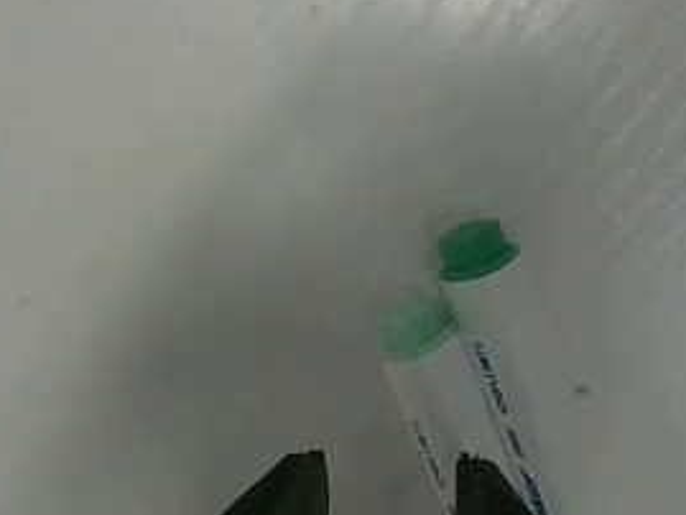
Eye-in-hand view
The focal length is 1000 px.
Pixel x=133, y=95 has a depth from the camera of 16 cm.
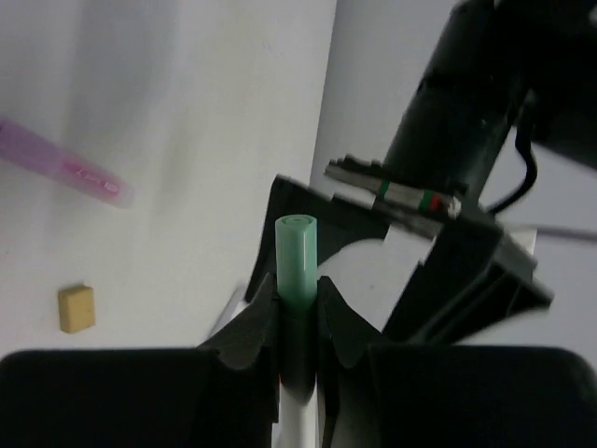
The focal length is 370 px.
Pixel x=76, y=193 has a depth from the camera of 29 cm.
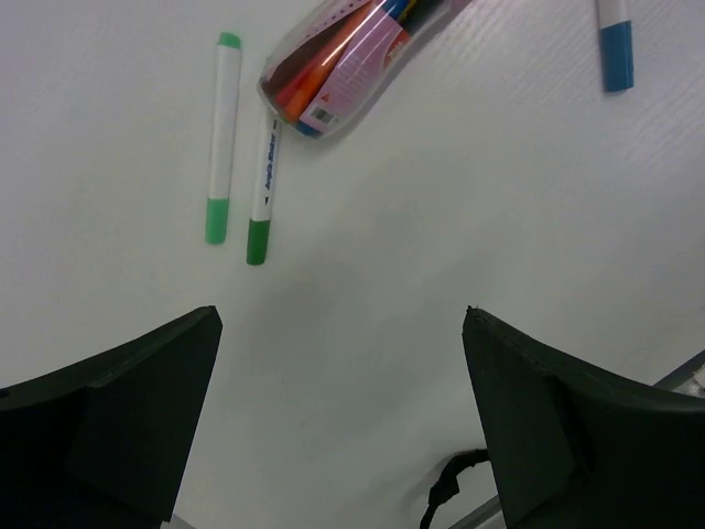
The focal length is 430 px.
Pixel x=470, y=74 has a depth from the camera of 22 cm.
